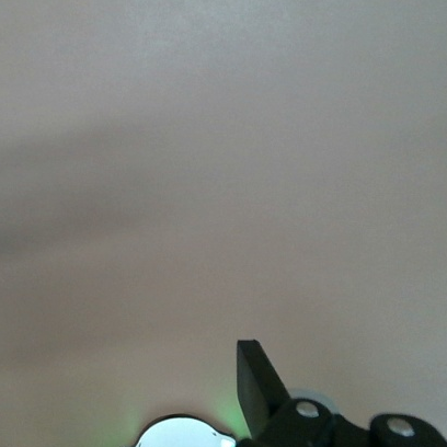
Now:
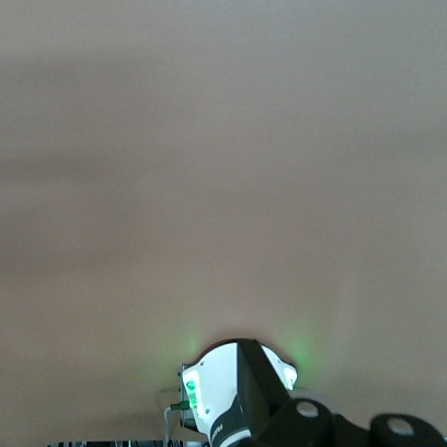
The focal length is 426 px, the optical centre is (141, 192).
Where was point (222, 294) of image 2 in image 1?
[146, 372]
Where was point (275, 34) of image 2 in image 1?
[133, 135]
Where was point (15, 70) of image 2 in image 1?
out of view
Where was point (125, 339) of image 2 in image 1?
[63, 429]
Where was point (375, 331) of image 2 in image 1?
[306, 390]
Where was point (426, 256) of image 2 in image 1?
[331, 311]
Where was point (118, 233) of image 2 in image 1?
[35, 326]
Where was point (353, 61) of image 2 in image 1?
[208, 147]
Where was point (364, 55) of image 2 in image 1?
[216, 141]
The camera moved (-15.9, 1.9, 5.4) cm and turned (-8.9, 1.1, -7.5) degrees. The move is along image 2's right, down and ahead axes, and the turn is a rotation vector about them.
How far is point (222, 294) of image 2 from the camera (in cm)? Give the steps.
In image 1: (146, 372)
Lens distortion: small
With the camera's turn undone = (146, 372) rotated by (8.9, -1.1, 7.5) degrees = (120, 297)
Disparity in x = 120 - 222 = -102 px
Pixels from centre = 120 - 141 = -21 px
Depth = (focal length · move right - pixels from centre · move ahead) / disparity = (426 · (-15.9) - (-21) · 5.4) / (-102) = (-6773.4 - (-113.4)) / (-102) = -6660 / (-102) = 65.3 cm
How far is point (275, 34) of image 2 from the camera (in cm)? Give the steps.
In image 1: (133, 135)
Lens distortion: small
With the camera's turn undone = (133, 135) rotated by (8.9, -1.1, 7.5) degrees = (137, 65)
Disparity in x = 137 - 275 = -138 px
Pixels from centre = 137 - 141 = -4 px
Depth = (focal length · move right - pixels from centre · move ahead) / disparity = (426 · (-15.9) - (-4) · 5.4) / (-138) = (-6773.4 - (-21.6)) / (-138) = -6751.8 / (-138) = 48.9 cm
